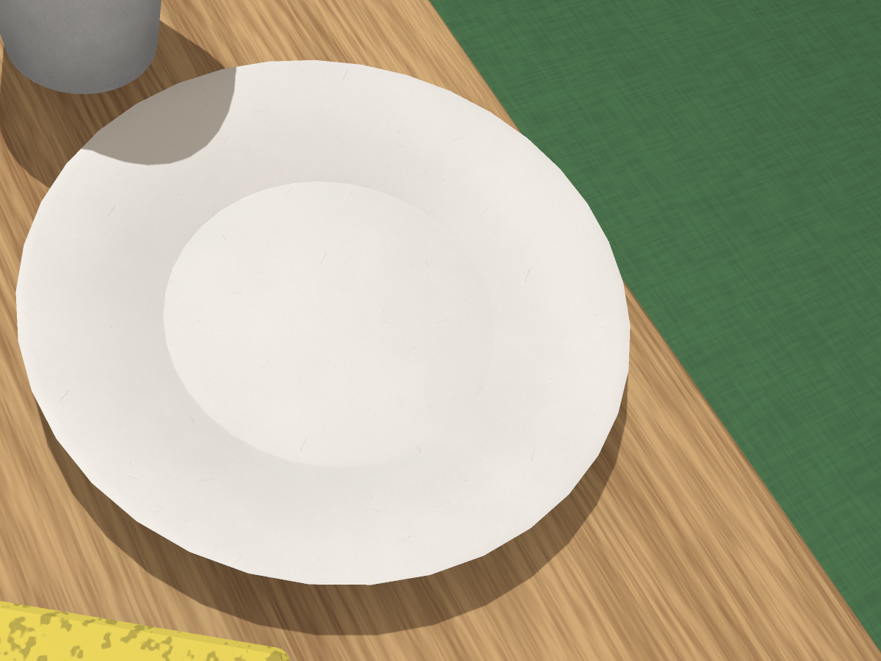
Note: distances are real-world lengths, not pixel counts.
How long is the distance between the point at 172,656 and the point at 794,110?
57.11 inches

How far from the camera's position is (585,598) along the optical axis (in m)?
0.298

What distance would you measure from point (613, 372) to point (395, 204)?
0.295ft

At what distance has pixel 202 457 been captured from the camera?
0.287 m

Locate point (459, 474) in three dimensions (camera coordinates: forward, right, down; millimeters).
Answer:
(298, 5, 40)

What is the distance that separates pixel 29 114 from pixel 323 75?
0.093 m

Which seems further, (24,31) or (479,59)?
(479,59)

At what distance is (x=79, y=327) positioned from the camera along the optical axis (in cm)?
29.5

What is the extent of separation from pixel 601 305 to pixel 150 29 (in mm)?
168

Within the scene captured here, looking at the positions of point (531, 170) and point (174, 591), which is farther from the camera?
point (531, 170)

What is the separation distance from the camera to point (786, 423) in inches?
49.62

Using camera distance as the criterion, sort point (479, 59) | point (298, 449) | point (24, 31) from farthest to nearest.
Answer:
point (479, 59) > point (24, 31) > point (298, 449)

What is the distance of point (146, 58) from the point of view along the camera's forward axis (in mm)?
357

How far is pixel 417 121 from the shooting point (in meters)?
0.354

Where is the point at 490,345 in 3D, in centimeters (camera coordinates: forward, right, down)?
(32.8, 1.5, 0.5)

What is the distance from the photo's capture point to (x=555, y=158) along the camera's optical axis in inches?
55.07

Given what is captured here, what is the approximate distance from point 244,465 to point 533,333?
9.5 cm

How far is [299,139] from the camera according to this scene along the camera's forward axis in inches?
13.65

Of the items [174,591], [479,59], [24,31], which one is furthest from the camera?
[479,59]

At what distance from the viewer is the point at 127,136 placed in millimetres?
325

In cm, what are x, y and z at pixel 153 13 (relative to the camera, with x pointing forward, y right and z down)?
(34.3, -9.0, -10.0)

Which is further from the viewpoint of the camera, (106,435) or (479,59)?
(479,59)

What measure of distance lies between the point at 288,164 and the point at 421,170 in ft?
0.140
